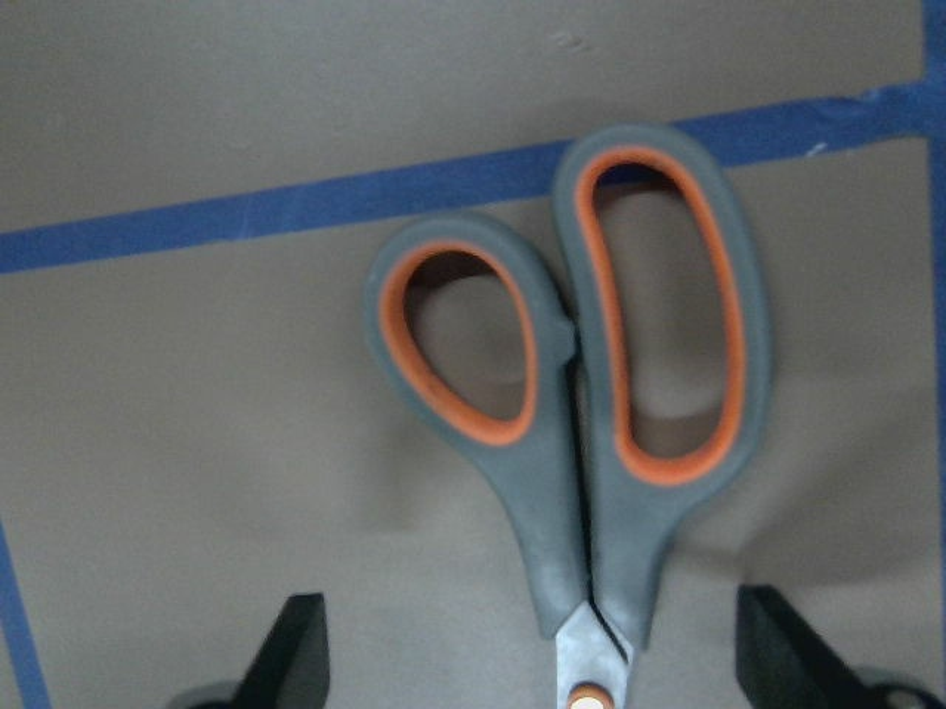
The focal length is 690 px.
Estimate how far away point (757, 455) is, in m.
0.138
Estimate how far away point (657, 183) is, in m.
0.132
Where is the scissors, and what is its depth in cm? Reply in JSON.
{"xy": [596, 591], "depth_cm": 14.7}
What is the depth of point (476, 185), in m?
0.141
